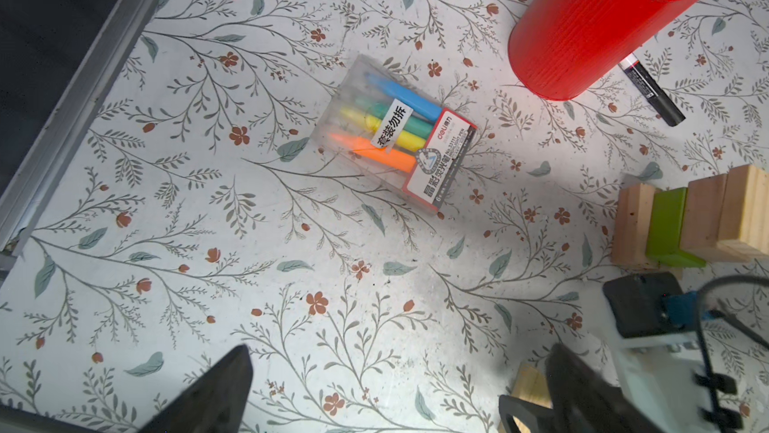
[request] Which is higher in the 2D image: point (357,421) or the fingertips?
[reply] The fingertips are higher in the 2D image.
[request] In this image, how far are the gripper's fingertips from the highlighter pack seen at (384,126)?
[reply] Something like 22.0 cm.
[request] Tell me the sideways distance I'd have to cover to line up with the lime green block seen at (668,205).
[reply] From here, 25.3 cm to the right.
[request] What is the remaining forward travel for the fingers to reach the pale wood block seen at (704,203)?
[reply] Looks like 15.2 cm.
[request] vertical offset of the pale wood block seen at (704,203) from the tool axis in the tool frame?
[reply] The TCP, moving up or down in the gripper frame to center on the pale wood block seen at (704,203), needs to go 3.1 cm down.
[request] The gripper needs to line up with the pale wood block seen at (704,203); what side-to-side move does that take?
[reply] 25.5 cm to the right to line up with the pale wood block seen at (704,203).
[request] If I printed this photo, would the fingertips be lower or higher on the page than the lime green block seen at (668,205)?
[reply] In the photo, the fingertips appear lower than the lime green block seen at (668,205).
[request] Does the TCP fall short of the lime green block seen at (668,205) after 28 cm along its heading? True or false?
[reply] false
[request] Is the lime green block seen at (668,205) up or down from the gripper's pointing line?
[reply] In the tool frame, the vertical direction toward the lime green block seen at (668,205) is down.
